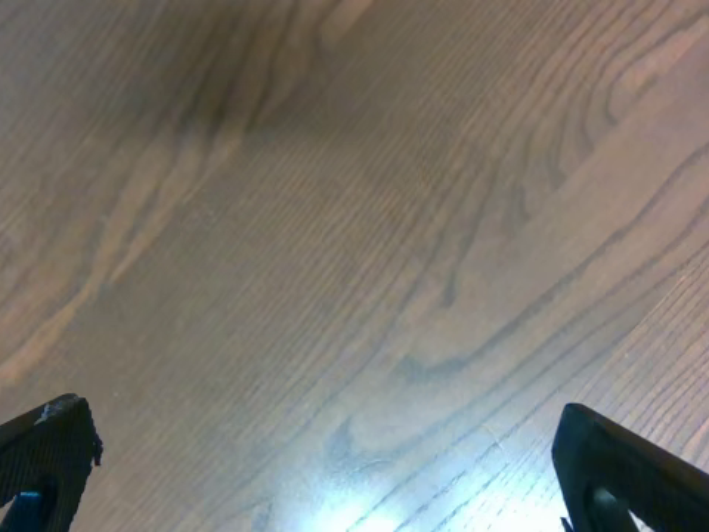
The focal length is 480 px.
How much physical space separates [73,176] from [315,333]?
0.674 feet

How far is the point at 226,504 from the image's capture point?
317 mm

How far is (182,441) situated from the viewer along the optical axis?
31.9 cm

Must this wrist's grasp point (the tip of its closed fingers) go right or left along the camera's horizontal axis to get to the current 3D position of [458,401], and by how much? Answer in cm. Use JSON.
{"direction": "right", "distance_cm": 7.6}

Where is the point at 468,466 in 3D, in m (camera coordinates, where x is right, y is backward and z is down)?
(0.075, -0.321, 0.132)

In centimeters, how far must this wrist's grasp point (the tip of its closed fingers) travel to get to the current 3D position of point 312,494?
25.4

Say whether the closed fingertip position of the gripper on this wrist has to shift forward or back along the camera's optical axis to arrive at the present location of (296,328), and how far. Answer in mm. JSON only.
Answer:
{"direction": "forward", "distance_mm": 229}

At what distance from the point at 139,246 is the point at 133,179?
0.156 feet

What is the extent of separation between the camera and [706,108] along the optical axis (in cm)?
33.4

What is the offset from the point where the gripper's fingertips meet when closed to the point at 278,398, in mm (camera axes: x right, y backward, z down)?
(-44, -226, 55)

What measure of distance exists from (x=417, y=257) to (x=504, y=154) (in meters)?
0.09

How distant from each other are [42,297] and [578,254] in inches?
14.56

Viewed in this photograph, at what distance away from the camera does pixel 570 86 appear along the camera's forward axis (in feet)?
1.09

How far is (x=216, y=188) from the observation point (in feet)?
1.07

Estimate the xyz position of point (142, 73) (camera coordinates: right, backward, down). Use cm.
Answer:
(-15.2, -33.0, -13.8)

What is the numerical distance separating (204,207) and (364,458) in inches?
7.94

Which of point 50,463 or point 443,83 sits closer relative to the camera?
point 50,463

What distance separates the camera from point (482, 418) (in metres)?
0.32

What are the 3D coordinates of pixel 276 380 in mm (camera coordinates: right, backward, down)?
(-53, -321, 77)

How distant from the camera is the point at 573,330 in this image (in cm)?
32.7

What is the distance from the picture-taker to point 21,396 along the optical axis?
318 millimetres

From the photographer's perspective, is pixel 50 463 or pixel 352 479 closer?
pixel 50 463

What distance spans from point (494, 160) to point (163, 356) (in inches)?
10.33

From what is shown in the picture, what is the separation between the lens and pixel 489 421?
0.32 m
